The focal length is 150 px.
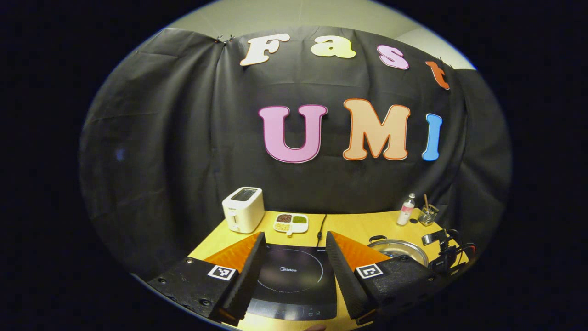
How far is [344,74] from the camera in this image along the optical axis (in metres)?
0.52

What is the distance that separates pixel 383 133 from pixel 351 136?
155mm

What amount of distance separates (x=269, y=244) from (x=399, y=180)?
692 millimetres

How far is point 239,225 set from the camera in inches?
20.64

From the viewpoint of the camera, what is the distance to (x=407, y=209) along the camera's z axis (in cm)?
49.9

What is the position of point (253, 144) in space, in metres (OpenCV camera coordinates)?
(-0.190, -0.130, 0.669)

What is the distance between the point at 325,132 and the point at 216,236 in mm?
690

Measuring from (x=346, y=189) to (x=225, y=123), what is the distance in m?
0.70

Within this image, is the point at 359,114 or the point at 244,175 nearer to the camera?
the point at 359,114

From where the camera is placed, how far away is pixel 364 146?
589 millimetres

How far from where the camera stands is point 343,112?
0.57 meters

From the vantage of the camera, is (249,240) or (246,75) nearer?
(249,240)

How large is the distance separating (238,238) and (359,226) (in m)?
0.54

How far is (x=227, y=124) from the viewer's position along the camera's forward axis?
65.0 centimetres

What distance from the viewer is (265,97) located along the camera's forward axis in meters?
0.60

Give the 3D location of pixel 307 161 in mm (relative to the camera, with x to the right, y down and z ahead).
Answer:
(59, -37, 662)

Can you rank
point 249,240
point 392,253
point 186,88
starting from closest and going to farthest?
point 249,240, point 392,253, point 186,88

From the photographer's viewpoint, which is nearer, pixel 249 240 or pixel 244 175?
pixel 249 240

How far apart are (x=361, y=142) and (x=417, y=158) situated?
35.6 centimetres

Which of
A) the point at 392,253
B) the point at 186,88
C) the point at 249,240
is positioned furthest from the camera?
the point at 186,88

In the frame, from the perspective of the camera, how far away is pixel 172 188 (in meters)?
0.51

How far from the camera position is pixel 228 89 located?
0.60m

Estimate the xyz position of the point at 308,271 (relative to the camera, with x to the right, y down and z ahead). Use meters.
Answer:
(0.039, 0.324, 0.311)
